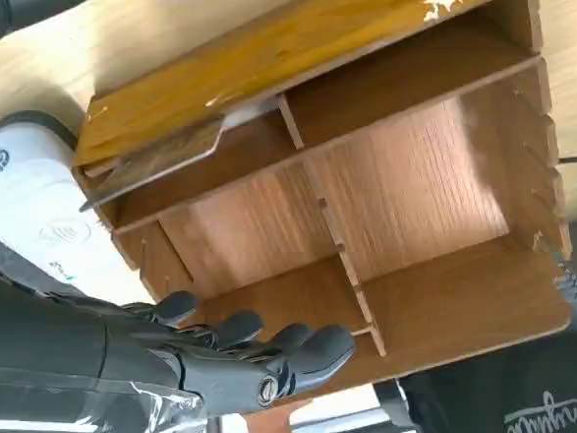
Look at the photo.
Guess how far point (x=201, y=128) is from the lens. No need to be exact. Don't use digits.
Seventeen centimetres
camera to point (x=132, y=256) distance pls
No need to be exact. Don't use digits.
Twenty-one centimetres
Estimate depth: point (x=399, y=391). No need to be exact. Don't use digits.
One hundred centimetres
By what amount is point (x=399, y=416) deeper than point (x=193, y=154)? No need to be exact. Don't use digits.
Ninety centimetres
